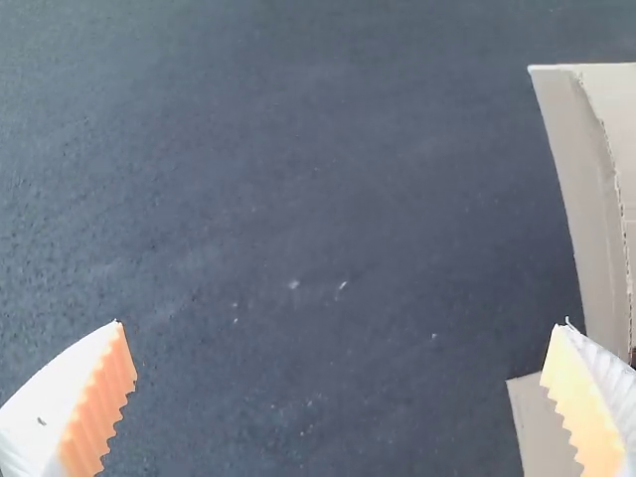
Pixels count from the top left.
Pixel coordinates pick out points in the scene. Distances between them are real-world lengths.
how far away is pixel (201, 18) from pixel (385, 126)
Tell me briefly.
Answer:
It comes to 15.5 cm.
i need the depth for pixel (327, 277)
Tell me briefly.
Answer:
29.4 cm, roughly.
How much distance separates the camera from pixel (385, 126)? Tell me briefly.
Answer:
Depth: 32.4 cm.
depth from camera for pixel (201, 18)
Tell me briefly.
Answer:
34.4 cm, roughly.
